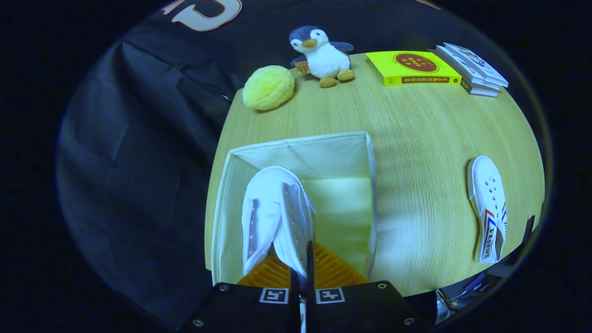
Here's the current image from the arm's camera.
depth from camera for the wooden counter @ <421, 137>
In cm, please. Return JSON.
{"value_cm": 27.8}
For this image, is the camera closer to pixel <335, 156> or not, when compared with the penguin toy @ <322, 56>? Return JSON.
{"value": true}
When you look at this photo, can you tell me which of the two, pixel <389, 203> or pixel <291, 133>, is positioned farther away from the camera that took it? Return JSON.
{"value": "pixel <291, 133>"}
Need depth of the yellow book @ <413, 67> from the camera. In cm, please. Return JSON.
{"value_cm": 30.2}
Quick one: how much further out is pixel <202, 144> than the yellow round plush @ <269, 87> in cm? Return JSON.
{"value_cm": 53.3}
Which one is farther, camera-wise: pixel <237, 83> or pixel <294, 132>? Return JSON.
{"value": "pixel <237, 83>"}
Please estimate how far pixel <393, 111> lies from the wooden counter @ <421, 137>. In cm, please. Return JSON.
{"value_cm": 9.8}
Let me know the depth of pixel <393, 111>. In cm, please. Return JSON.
{"value_cm": 32.8}
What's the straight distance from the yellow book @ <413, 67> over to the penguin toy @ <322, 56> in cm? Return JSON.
{"value_cm": 25.4}
